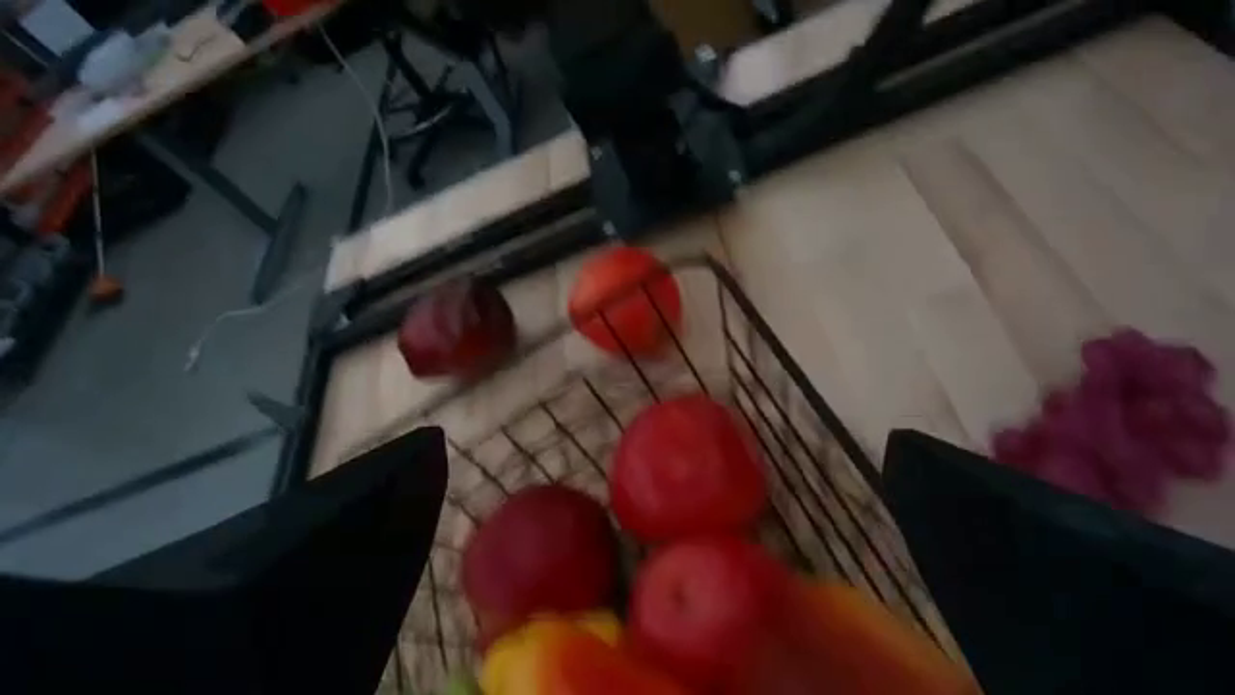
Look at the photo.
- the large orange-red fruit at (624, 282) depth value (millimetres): 404
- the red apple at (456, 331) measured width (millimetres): 88
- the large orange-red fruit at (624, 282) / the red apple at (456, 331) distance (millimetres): 142
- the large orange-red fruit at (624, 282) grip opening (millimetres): 74
